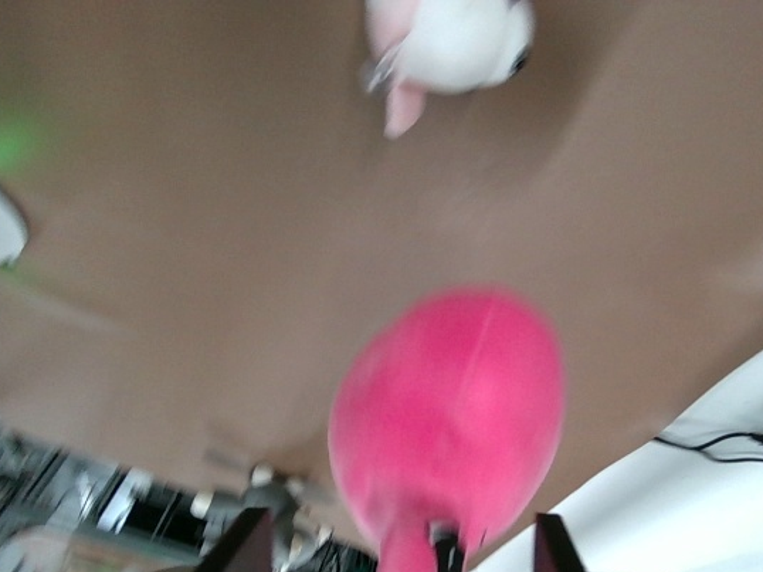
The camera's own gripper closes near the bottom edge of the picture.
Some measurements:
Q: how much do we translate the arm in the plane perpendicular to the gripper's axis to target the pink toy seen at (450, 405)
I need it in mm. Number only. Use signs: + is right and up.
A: 17, 21
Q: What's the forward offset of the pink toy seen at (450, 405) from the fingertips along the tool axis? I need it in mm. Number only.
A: 126
